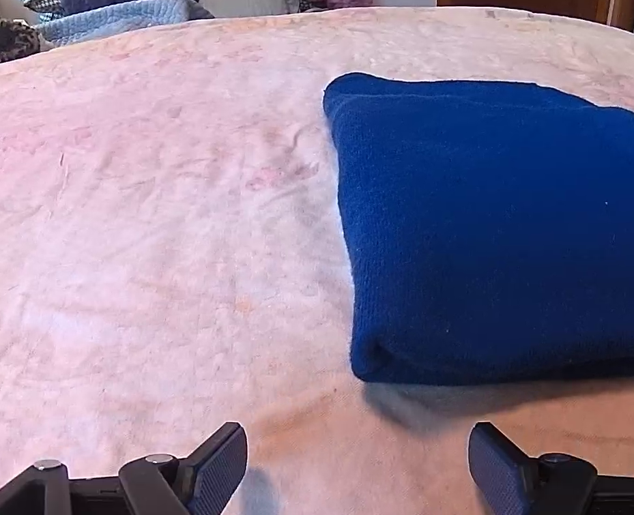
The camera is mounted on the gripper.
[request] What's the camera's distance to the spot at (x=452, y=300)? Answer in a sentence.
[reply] I'd say 17.7 cm.
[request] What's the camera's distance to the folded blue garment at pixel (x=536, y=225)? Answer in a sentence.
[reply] I'd say 20.6 cm.
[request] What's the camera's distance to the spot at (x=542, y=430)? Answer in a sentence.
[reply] I'd say 16.7 cm.
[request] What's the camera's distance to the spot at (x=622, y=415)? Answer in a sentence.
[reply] I'd say 16.7 cm.
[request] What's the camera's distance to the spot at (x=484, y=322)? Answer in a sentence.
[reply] I'd say 17.6 cm.
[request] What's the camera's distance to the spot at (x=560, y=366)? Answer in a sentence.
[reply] I'd say 18.6 cm.
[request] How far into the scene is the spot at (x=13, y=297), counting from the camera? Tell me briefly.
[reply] Somewhere near 24.1 cm.
